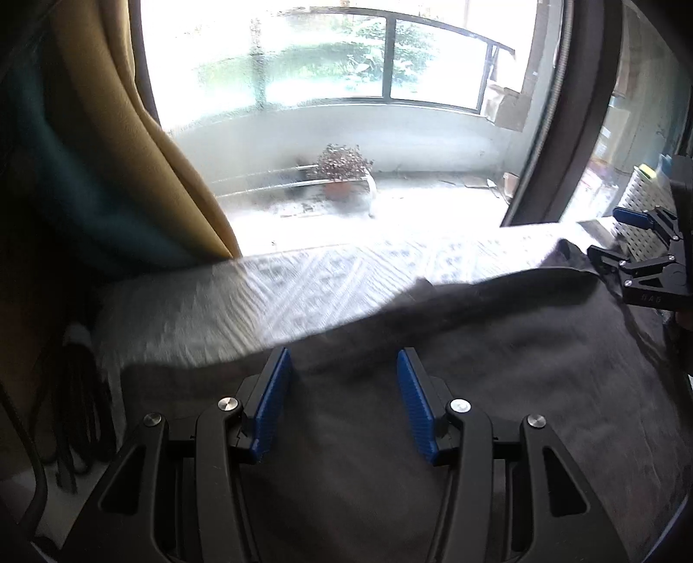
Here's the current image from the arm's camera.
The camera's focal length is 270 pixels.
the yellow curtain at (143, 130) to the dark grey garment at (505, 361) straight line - 24.3 centimeters
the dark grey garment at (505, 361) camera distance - 13.9 centimeters
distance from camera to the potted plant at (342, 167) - 137.0 centimeters
